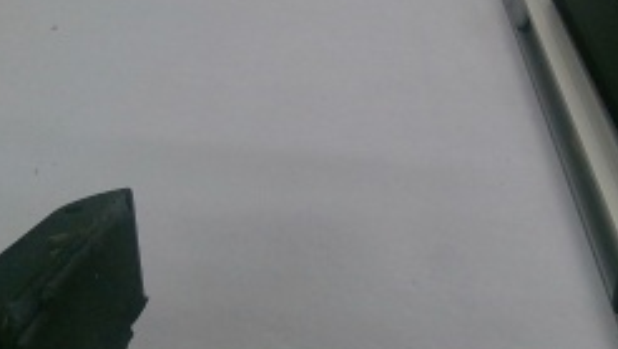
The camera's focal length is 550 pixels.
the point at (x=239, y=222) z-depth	164 mm
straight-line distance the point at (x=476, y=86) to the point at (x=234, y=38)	97 mm
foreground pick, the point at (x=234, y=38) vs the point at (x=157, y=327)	the point at (x=157, y=327)
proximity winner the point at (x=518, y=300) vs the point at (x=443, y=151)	the point at (x=518, y=300)
